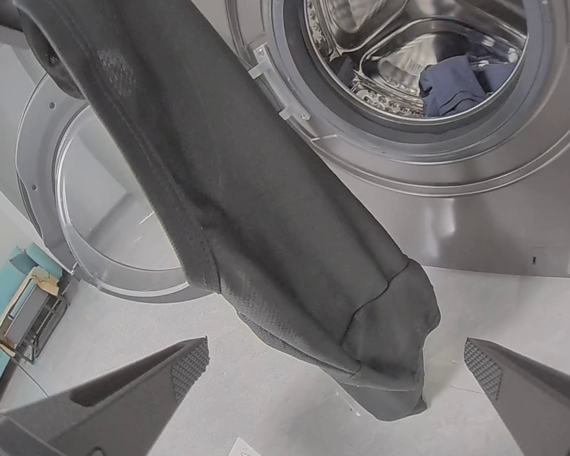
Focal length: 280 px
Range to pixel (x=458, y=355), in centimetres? 40.4 cm
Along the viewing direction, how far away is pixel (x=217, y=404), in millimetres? 644 mm
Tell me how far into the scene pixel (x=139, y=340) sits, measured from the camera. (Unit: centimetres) 100.1 cm
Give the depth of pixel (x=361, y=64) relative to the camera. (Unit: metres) 0.562 m
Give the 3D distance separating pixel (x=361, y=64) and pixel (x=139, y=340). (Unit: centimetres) 119.7 cm
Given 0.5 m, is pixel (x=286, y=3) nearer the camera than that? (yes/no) yes
